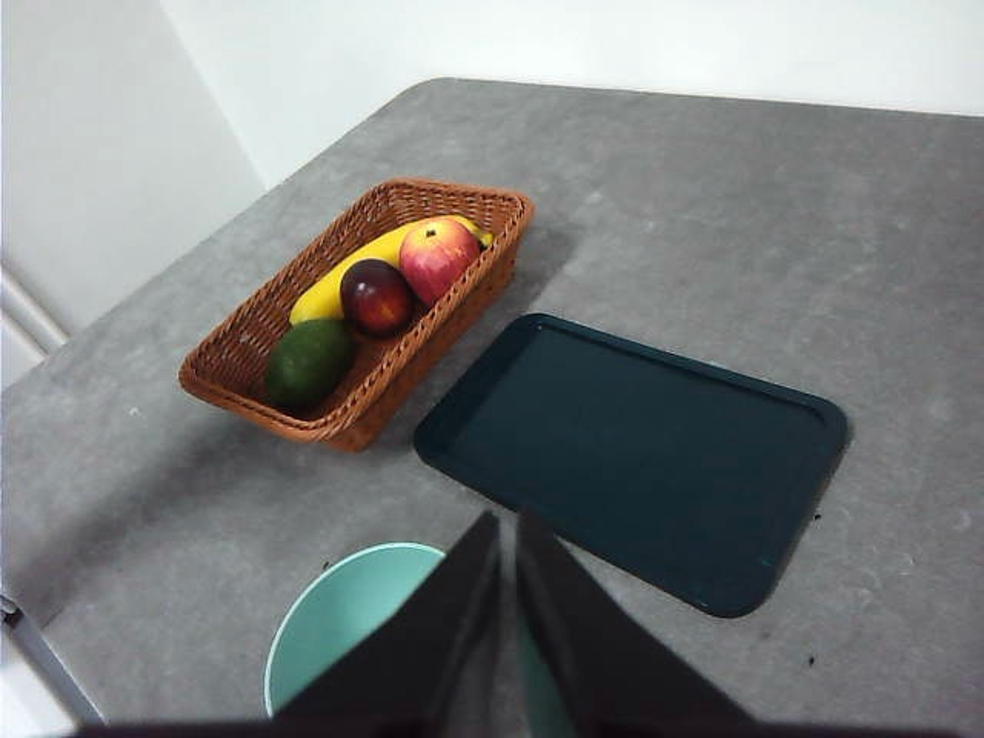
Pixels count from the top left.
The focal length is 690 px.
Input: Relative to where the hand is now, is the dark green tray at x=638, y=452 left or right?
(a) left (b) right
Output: b
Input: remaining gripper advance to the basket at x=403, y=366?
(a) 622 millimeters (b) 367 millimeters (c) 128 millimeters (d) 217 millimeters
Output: b
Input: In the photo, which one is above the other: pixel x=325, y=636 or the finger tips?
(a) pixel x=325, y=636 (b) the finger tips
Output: b
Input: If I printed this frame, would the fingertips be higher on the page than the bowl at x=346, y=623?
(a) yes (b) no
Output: a
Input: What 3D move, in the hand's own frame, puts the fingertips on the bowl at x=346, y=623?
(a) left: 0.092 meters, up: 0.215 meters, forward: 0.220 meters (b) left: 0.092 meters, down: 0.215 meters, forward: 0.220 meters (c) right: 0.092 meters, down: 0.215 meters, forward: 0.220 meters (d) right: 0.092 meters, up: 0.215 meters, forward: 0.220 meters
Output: b
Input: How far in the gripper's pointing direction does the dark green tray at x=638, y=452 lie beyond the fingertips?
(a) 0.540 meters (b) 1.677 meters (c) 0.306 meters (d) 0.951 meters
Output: c
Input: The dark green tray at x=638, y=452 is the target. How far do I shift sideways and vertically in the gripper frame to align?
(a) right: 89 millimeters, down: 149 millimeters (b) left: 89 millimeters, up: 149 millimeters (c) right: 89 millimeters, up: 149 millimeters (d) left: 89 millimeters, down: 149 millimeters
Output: a
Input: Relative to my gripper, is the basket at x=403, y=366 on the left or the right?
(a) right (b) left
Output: b
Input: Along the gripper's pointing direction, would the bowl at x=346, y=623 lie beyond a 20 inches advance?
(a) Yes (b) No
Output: b
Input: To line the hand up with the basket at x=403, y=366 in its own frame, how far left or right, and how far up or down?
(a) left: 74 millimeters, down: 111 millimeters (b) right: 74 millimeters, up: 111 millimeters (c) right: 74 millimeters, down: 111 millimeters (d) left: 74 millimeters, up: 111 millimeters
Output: a
